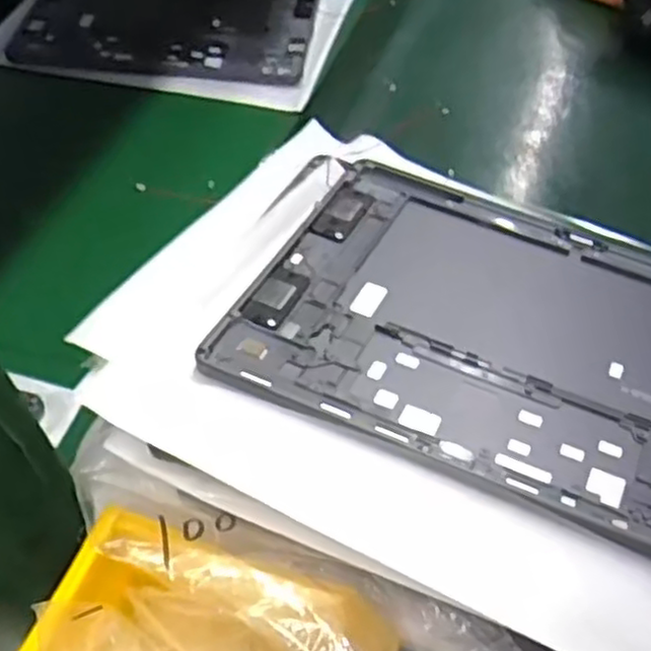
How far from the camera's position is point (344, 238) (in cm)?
37.6

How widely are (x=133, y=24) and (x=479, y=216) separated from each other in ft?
1.561

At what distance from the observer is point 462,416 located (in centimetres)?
30.2

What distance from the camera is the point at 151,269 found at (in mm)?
370

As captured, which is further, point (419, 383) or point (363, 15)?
point (363, 15)

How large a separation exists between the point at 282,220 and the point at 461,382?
5.01 inches

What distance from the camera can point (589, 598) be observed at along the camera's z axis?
0.243m

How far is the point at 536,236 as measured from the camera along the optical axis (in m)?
0.377

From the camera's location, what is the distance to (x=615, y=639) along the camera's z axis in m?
0.235

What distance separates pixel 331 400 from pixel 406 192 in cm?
14.5

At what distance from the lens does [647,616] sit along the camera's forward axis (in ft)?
0.787

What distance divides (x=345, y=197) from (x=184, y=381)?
143 mm

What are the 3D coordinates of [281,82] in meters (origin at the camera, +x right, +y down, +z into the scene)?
(-0.034, -0.200, 0.667)

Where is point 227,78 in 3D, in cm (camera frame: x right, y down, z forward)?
(-8.0, -20.4, 67.4)

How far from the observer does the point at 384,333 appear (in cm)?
33.4

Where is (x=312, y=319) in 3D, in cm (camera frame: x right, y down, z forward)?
(-0.5, -0.1, 33.7)

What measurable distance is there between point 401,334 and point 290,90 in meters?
0.388

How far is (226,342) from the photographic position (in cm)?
32.5

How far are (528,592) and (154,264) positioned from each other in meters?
0.233
